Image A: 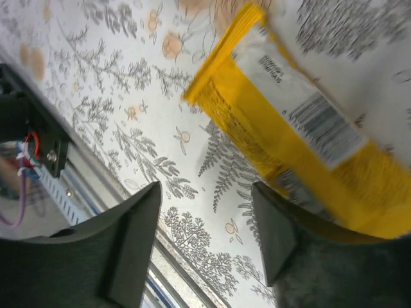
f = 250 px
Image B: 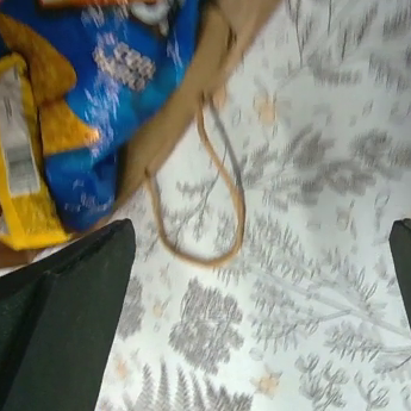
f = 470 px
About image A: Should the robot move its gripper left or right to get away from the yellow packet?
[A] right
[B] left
B
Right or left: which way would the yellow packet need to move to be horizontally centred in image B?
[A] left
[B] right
B
